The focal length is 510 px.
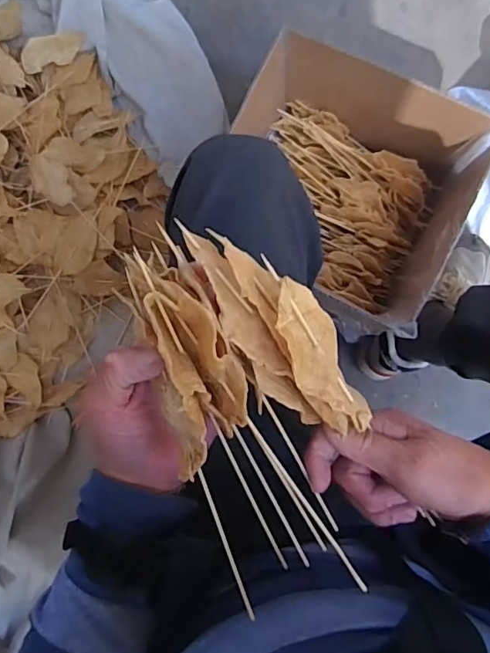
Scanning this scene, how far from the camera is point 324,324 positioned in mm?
322

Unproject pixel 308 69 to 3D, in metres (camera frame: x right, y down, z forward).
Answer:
(0.088, -0.358, 0.726)

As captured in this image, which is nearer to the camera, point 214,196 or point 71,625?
point 71,625

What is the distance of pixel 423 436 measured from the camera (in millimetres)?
321

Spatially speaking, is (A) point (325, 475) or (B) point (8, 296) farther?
(B) point (8, 296)

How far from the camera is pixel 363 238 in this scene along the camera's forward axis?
0.766 metres

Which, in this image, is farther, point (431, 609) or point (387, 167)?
point (387, 167)

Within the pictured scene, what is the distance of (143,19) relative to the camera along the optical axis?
0.860 meters

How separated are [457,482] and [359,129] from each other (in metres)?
0.631

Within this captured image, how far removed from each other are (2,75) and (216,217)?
637mm

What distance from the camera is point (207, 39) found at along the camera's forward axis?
910mm

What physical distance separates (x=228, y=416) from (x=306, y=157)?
23.09 inches

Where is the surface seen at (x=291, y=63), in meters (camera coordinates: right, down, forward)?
(0.064, -0.362, 0.717)

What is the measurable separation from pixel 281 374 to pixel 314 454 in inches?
2.52

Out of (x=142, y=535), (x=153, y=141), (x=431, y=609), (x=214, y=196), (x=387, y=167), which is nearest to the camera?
(x=431, y=609)

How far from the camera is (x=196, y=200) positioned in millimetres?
413

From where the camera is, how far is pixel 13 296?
80.1 cm

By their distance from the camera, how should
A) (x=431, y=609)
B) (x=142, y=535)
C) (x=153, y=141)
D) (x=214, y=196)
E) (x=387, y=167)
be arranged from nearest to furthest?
(x=431, y=609), (x=142, y=535), (x=214, y=196), (x=387, y=167), (x=153, y=141)

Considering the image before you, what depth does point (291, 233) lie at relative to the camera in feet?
1.451

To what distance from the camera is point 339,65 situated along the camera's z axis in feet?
2.302

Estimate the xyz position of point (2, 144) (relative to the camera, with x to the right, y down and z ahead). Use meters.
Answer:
(-0.373, -0.279, 0.790)

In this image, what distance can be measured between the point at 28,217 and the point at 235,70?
1.416 ft

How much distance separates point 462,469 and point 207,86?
748 millimetres
